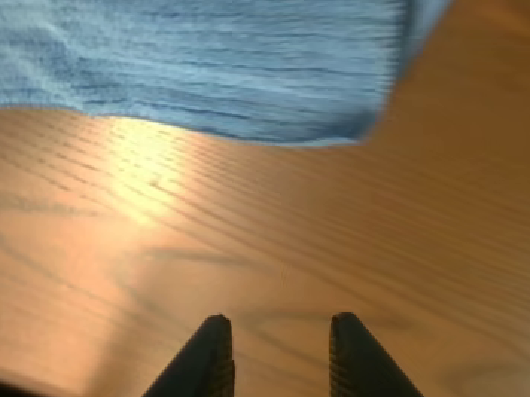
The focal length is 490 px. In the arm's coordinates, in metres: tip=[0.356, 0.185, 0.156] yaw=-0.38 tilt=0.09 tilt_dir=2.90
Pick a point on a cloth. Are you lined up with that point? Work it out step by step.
Cloth: pixel (228, 21)
Where the gripper would land: (308, 103)
Offset right in the image: about -0.038 m
Offset up in the image: about 0.040 m
Image right, in the arm's axes = (cos(yaw), sin(yaw)) = (cos(-0.38), sin(-0.38)) = (0.929, -0.371)
Image up, in the arm's axes = (-sin(yaw), cos(yaw)) = (0.371, 0.929)
Move = offset right * image right + offset up * image up = -0.038 * (0.929, -0.371) + 0.040 * (0.371, 0.929) = (-0.020, 0.051) m
New position = tip + move = (0.356, 0.185) + (-0.020, 0.051) = (0.336, 0.236) m
Length of the move = sqrt((-0.020)^2 + 0.051^2) = 0.055 m
Lined up (within 0.02 m)? 0.055 >= 0.02, so no
